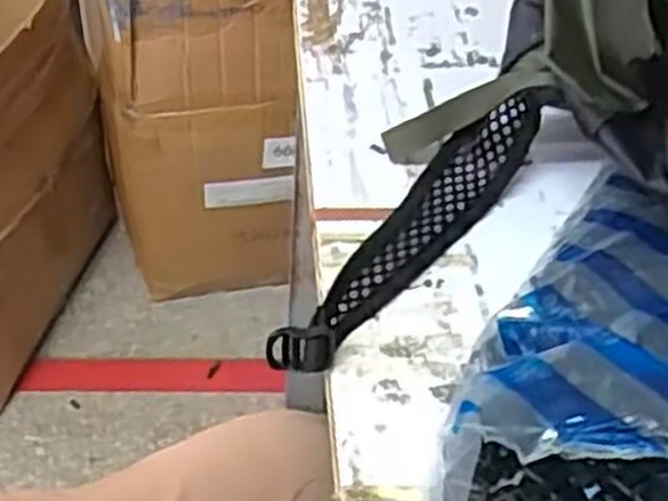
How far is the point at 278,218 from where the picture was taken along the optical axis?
4.325 ft

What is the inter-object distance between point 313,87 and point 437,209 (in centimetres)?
14.7

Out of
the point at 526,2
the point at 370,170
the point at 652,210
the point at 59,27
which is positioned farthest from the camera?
the point at 59,27

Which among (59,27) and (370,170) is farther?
(59,27)

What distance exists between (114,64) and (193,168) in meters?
0.18

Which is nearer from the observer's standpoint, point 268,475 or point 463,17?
point 268,475

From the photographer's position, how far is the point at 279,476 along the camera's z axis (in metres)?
0.53

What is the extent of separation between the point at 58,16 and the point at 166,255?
0.39 meters

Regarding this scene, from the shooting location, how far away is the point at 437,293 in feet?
1.79

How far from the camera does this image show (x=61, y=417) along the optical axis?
4.254 feet

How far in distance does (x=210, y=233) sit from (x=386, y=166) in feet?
2.37

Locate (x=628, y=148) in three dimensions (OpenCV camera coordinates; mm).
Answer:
(151, -53, 505)

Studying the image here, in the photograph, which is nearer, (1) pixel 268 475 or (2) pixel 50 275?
(1) pixel 268 475

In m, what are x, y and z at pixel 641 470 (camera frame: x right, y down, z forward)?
(0.141, 0.102, 0.462)

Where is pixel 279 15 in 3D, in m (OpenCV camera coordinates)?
(-0.066, -0.285, 1.102)

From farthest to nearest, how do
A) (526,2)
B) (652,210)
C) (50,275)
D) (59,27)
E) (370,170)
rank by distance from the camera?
(50,275) → (59,27) → (526,2) → (370,170) → (652,210)

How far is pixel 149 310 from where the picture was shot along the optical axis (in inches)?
55.71

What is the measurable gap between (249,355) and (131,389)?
0.601 feet

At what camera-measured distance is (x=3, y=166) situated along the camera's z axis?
1.10 metres

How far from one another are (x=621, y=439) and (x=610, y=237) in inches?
6.21

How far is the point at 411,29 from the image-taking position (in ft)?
2.35

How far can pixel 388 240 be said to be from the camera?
564mm

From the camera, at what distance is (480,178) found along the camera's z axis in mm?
595
